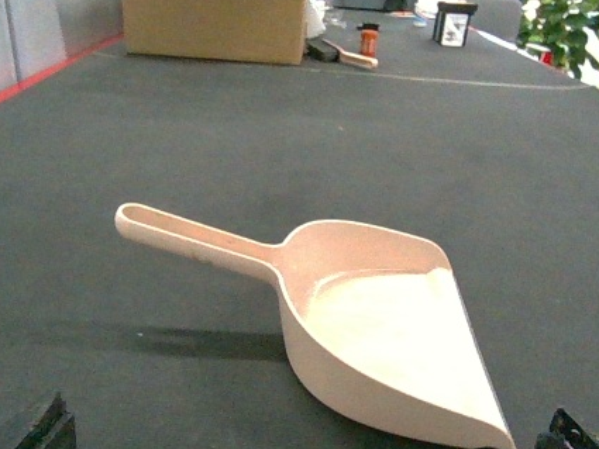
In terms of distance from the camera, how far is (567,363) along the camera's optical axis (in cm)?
45.1

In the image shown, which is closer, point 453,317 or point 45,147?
point 453,317

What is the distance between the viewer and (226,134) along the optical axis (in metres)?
0.940

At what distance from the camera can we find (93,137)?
88.7 centimetres

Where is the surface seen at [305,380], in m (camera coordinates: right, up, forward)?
(0.004, -0.108, 0.382)

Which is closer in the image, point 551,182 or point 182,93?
point 551,182

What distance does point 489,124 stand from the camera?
1.116 meters

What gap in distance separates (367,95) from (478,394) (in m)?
0.949

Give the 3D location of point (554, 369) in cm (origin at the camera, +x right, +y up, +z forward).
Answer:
(20.0, -11.4, 44.2)

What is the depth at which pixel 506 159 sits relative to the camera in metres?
0.931

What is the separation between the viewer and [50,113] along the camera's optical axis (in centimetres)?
98.8

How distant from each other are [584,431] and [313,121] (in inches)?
38.63

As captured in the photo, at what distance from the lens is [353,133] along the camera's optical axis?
0.997 meters

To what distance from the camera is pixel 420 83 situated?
140.3 centimetres

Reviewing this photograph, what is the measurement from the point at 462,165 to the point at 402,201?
198 mm

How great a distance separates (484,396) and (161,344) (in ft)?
0.797

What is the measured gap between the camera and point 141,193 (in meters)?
0.696

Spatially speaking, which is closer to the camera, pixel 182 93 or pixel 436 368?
pixel 436 368

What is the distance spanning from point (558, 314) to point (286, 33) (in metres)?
1.136

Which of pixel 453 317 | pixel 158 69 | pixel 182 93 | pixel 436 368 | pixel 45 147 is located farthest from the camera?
pixel 158 69

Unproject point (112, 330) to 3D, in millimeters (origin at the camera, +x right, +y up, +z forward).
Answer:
(-151, -85, 442)

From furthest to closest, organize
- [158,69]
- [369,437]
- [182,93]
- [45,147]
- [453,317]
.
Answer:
[158,69] > [182,93] > [45,147] > [453,317] > [369,437]

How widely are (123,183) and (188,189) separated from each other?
0.279 ft
